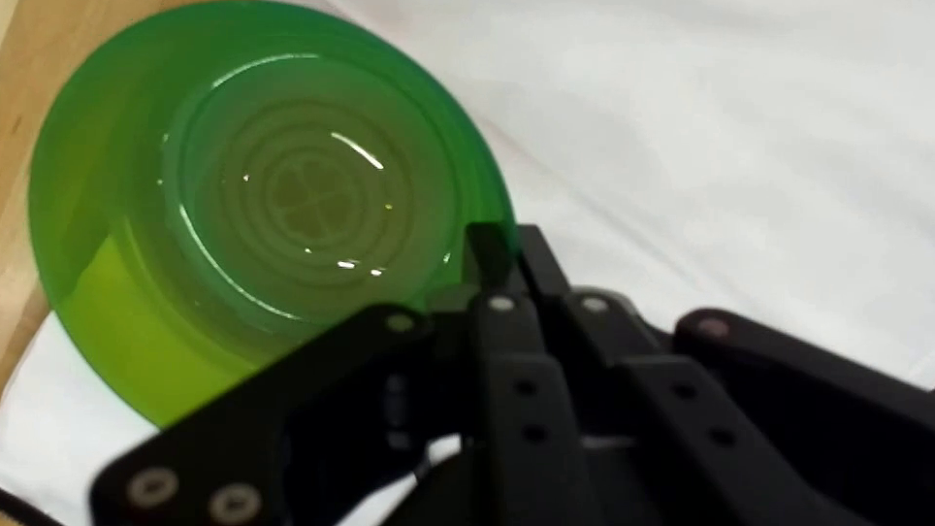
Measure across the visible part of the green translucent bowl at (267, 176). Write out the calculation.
True span ≈ 12.2 cm
Opposite edges: (40, 276), (442, 88)
Span in the image = √((442 − 40)² + (276 − 88)²) = 444 px
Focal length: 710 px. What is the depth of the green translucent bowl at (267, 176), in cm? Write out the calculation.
Distance = focal length × true span ÷ span in the image = 710 × 12.2 ÷ 444 = 19.5 cm
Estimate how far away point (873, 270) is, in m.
0.27
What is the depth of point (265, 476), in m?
0.09
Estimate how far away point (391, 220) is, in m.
0.20
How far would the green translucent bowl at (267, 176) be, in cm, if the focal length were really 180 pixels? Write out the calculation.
Distance = focal length × true span ÷ span in the image = 180 × 12.2 ÷ 444 = 4.9 cm
